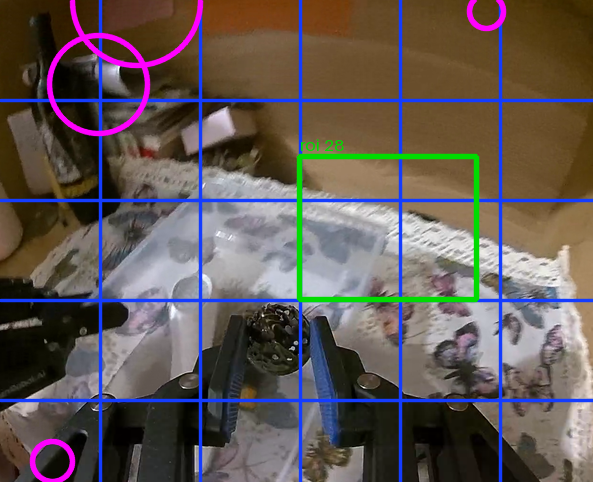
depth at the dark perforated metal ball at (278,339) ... 12.3 cm
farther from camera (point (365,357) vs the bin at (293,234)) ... the bin at (293,234)
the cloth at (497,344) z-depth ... 22.2 cm
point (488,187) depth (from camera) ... 32.4 cm
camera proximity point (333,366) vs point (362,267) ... point (333,366)
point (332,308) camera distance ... 25.1 cm
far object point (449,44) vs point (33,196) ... point (33,196)
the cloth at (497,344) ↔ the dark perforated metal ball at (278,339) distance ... 23.3 cm
